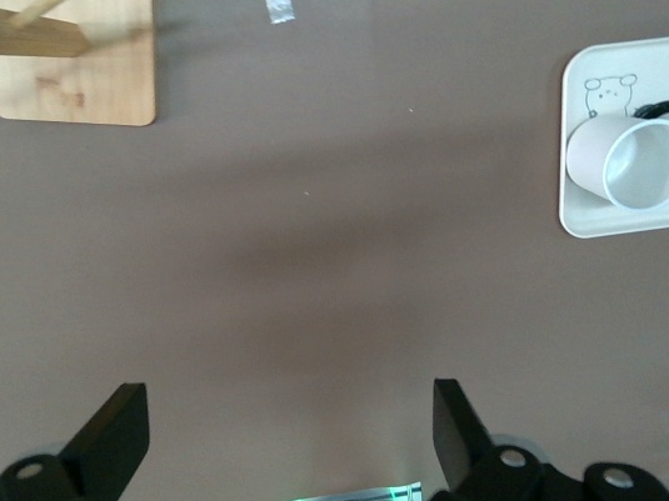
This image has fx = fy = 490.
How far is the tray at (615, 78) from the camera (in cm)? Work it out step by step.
Actual span ≈ 21.9 cm
Opposite edges: (639, 41), (639, 230)
Apparent span = 230 − 41 = 189 px
Depth = focal length × actual span ÷ apparent span = 490 × 21.9 ÷ 189 = 56.8 cm
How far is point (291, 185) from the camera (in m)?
0.540
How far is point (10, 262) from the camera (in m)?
0.544
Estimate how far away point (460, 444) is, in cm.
11.7
